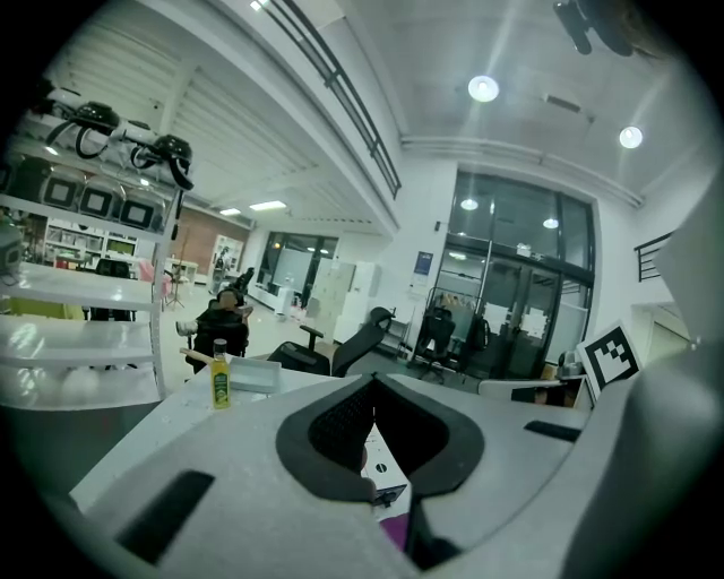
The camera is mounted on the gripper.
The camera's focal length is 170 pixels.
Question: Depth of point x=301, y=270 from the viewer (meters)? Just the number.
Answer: 4.699

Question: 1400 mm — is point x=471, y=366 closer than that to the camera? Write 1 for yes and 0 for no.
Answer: 0

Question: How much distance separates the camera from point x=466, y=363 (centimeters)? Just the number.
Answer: 285.6

